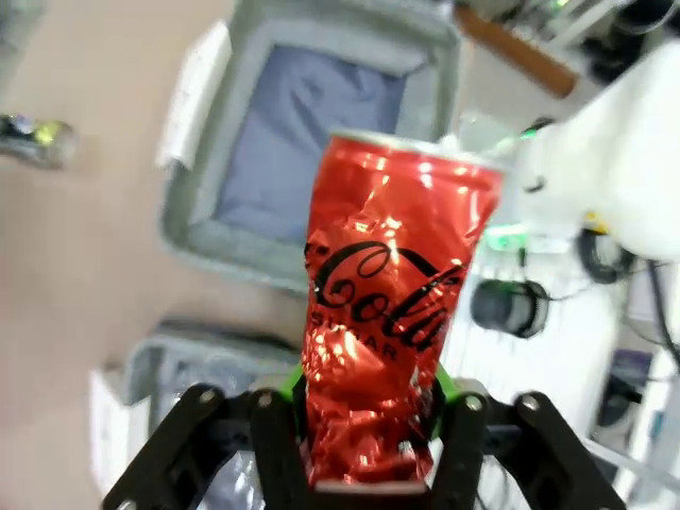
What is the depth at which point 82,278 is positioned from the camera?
0.35 meters

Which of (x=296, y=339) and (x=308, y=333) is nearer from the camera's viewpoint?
(x=308, y=333)

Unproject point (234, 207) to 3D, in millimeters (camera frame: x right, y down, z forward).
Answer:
(-107, -53, 375)

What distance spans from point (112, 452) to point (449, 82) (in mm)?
468

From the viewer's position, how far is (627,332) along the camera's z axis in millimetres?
618

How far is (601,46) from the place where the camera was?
129.1 cm

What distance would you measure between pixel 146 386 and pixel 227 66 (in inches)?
12.15

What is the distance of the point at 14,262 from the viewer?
33.9 cm

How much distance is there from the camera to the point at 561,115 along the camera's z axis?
4.600 feet

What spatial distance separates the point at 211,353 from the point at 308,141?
234 mm

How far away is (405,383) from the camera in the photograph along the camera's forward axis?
0.11 meters

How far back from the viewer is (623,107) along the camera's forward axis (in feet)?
0.86

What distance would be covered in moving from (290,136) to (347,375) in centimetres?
32.9

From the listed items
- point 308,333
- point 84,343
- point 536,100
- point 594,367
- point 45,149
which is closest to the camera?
point 308,333

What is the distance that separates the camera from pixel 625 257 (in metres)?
0.61

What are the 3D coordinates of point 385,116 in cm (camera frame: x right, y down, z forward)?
(4.9, -15.9, 40.2)

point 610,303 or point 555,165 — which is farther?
point 610,303

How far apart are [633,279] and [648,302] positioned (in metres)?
0.06

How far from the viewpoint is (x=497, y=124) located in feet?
1.88

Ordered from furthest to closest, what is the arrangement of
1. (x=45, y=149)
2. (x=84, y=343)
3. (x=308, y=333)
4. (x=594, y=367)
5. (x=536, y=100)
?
(x=536, y=100)
(x=594, y=367)
(x=84, y=343)
(x=45, y=149)
(x=308, y=333)

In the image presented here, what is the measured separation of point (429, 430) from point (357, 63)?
395mm

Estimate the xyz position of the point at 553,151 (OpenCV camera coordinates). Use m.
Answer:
(0.238, -0.122, 0.375)
